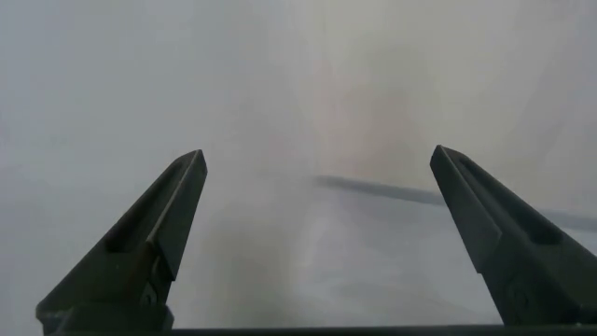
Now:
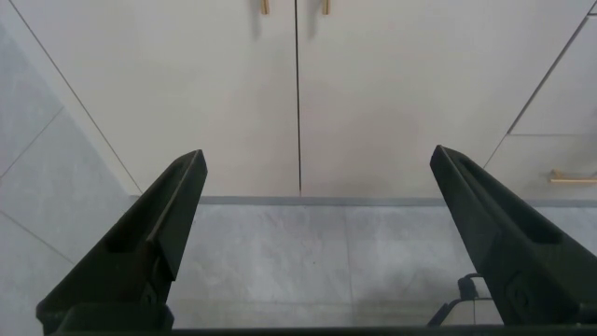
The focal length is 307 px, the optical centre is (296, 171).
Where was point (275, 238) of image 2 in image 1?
[448, 242]
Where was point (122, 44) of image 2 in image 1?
[378, 41]
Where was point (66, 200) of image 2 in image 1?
[288, 176]
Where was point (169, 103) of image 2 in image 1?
[394, 97]
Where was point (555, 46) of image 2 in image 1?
out of view
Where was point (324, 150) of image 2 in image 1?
[536, 157]
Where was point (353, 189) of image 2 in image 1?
[551, 204]
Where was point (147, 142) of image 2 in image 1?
[356, 132]
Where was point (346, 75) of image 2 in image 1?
out of view
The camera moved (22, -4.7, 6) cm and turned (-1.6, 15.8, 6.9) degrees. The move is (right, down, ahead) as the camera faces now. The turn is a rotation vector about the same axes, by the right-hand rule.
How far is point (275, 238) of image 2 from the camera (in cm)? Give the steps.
Match in image 1: (448, 242)
Lens distortion: small
Without the rotation = (448, 242) rotated by (1.6, -15.8, -6.9) degrees = (359, 215)
Shift in x = 359 - 275 = 84 px
Pixels from centre = 359 - 296 = 63 px
Depth = (focal length × move right - pixels from centre × move ahead) / shift = (307 × 22 - 63 × 6) / 84 = (6754 - 378) / 84 = 6376 / 84 = 75.9 cm
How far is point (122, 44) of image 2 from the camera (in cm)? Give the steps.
Match in image 1: (378, 41)
Lens distortion: small
Without the rotation = (378, 41) rotated by (1.6, -15.8, -6.9) degrees = (276, 31)
Shift in x = 276 - 122 = 154 px
Pixels from centre = 276 - 296 = -20 px
Depth = (focal length × move right - pixels from centre × move ahead) / shift = (307 × 22 - (-20) × 6) / 154 = (6754 - (-120)) / 154 = 6874 / 154 = 44.6 cm
